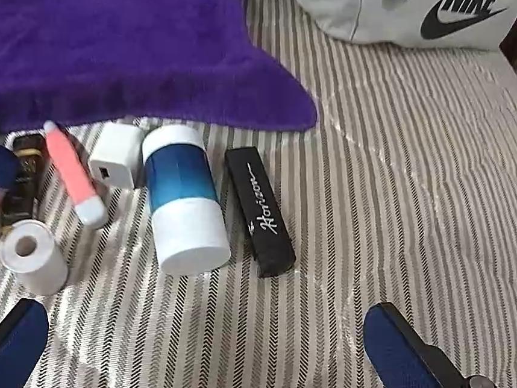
Q: Is the purple towel at column 113, row 37 closer to the camera than the blue-and-white canister? Answer closer if so, farther if not.
A: farther
Q: Is the width of the blue-and-white canister too great for fingers that open to 6 centimetres? Yes or no?
A: no
Q: Looking at the picture, is the blue-and-white canister down or up from the purple towel at column 113, row 37? Just say which.
A: down
Q: With the gripper camera fixed, should the purple towel at column 113, row 37 be shifted right or left to centre it horizontally?
A: right
